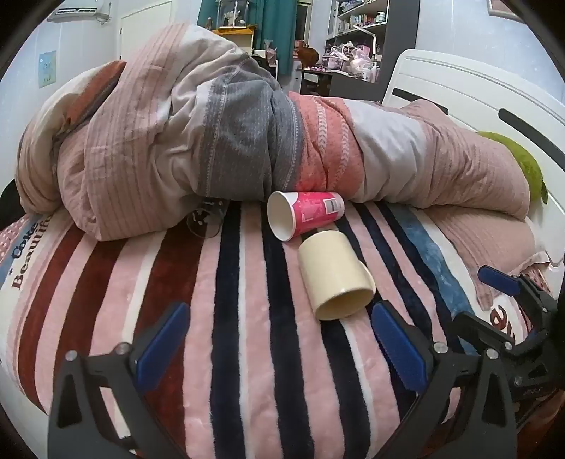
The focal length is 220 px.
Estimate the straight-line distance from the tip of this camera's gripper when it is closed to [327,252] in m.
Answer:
0.155

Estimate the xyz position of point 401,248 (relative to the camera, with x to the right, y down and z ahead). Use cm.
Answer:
(23.8, 1.9, 38.4)

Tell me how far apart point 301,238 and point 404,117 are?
1.111 feet

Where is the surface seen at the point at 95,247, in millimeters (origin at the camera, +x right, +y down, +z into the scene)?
(-356, 18, 299)

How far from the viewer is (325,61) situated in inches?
46.00

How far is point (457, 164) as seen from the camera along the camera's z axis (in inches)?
12.52

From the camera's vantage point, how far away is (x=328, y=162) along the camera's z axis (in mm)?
351

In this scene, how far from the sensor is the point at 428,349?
62mm

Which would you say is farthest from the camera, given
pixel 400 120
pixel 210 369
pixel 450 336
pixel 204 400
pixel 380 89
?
pixel 380 89

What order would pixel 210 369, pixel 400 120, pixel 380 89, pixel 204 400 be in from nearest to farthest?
pixel 204 400 < pixel 210 369 < pixel 400 120 < pixel 380 89

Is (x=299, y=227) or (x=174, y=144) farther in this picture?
(x=299, y=227)

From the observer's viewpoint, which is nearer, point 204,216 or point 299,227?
point 299,227

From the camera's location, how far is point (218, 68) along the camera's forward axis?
0.270 meters

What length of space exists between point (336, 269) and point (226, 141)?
223mm

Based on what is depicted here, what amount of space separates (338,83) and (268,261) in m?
1.390

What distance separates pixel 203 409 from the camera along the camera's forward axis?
168 millimetres

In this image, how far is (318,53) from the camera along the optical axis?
1.736 metres

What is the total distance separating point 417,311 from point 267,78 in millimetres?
539

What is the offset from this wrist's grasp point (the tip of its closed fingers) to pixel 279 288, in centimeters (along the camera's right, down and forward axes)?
(-0.3, 3.5, 16.9)

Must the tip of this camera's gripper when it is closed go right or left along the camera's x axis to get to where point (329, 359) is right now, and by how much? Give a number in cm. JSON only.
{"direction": "right", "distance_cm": 5.9}

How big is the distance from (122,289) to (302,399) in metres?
0.290

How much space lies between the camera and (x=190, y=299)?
0.878 ft

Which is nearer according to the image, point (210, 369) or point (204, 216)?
point (210, 369)

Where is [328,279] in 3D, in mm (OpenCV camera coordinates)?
(55, 49, 248)

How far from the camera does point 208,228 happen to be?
37.8 cm

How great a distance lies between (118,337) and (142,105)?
0.319 metres

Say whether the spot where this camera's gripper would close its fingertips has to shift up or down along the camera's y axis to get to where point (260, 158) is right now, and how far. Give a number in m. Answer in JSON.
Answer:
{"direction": "up", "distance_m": 0.154}
